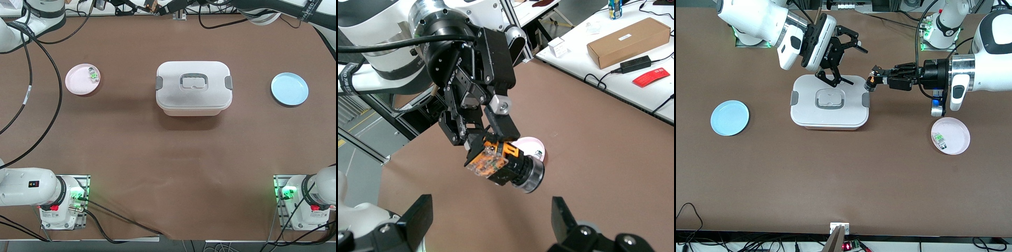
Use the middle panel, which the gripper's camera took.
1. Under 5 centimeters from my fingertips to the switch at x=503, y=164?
No.
